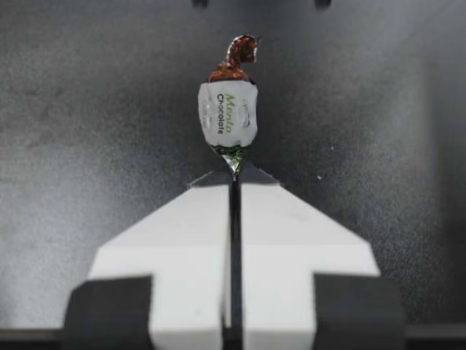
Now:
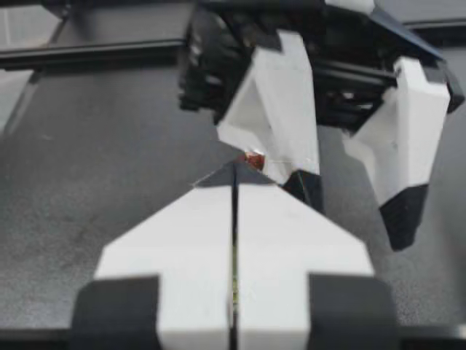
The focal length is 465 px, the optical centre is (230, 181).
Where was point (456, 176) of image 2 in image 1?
[452, 58]
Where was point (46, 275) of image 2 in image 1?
[12, 155]
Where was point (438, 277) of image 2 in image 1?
[418, 168]
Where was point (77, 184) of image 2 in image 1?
[37, 52]
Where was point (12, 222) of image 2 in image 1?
out of view
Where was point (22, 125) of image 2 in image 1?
out of view
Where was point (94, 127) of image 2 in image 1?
out of view
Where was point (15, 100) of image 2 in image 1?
out of view
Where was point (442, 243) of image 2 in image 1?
[427, 132]
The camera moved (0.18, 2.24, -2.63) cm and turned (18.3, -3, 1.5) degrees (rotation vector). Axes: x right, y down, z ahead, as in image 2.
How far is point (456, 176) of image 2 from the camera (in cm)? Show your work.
Match in image 1: (452, 58)
Lens distortion: small
With the camera's turn undone = (452, 58) rotated by (-18.3, 3, -1.5) degrees = (473, 202)
Parallax in y = 202 - 176 = 26 px
Pixels from centre = 202 - 181 = 21 px
Depth = (focal length * move down - pixels from centre * move ahead) / parallax = (465 * 2.24 - 21 * (-2.63)) / 26 = (1041.6 - (-55.23)) / 26 = 1096.83 / 26 = 42.2 cm
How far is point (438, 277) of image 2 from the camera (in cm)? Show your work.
Match in image 1: (418, 168)
Lens distortion: small
With the camera's turn undone = (418, 168) rotated by (-18.3, 3, -1.5) degrees = (457, 316)
Parallax in y = 316 - 277 = 39 px
Pixels from centre = 316 - 181 = 135 px
Depth = (focal length * move down - pixels from centre * move ahead) / parallax = (465 * 2.24 - 135 * (-2.63)) / 39 = (1041.6 - (-355.05)) / 39 = 1396.65 / 39 = 35.8 cm
